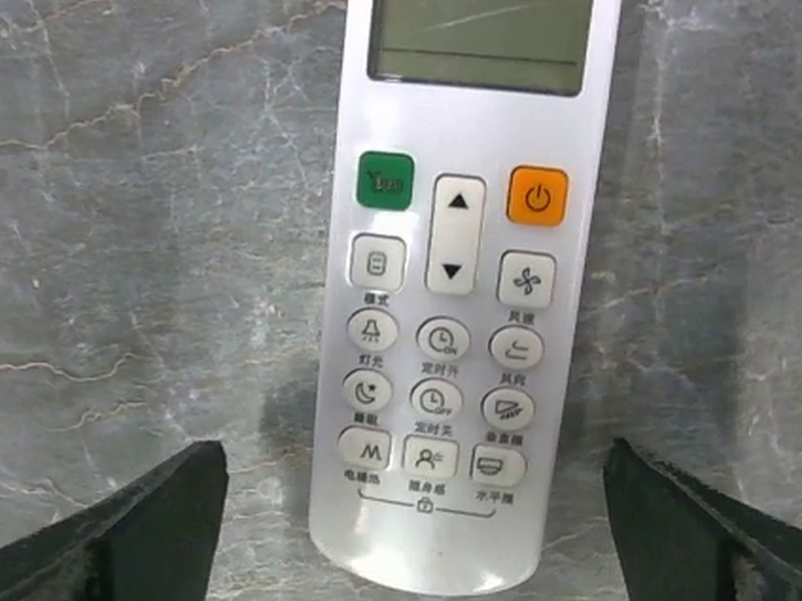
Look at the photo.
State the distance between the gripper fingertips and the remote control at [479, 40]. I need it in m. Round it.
0.08 m
